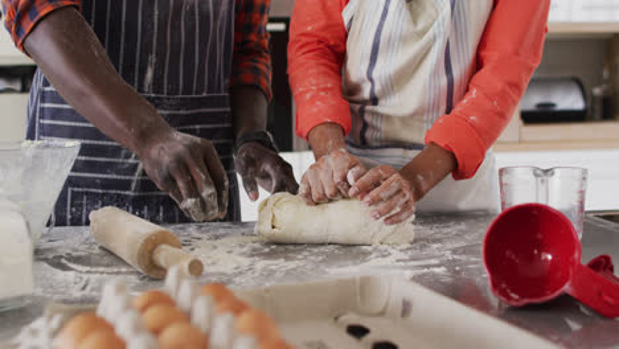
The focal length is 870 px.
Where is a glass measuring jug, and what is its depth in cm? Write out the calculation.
Pixel: (546, 189)
Endpoints: (499, 179), (583, 198)
Size in pixels = √((583 − 499)² + (198 − 179)²) = 86 px
Real size ≈ 13.9 cm
Depth = focal length × real size / size in pixels = 870 × 13.9 / 86 = 140.6 cm
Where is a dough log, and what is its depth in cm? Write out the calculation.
Pixel: (326, 222)
Endpoints: (258, 216), (414, 233)
Size in pixels = √((414 − 258)² + (233 − 216)²) = 157 px
Real size ≈ 26.6 cm
Depth = focal length × real size / size in pixels = 870 × 26.6 / 157 = 147.4 cm
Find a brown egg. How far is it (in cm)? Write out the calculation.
Pixel: (163, 317)
Endpoints: (144, 320), (185, 315)
Size in pixels = √((185 − 144)² + (320 − 315)²) = 41 px
Real size ≈ 4.2 cm
Depth = focal length × real size / size in pixels = 870 × 4.2 / 41 = 89.1 cm
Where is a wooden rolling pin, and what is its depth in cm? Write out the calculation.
Pixel: (140, 243)
Endpoints: (90, 217), (201, 272)
Size in pixels = √((201 − 90)² + (272 − 217)²) = 124 px
Real size ≈ 18.6 cm
Depth = focal length × real size / size in pixels = 870 × 18.6 / 124 = 130.5 cm
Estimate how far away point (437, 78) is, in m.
1.714
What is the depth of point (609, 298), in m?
1.098
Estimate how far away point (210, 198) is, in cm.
139.3
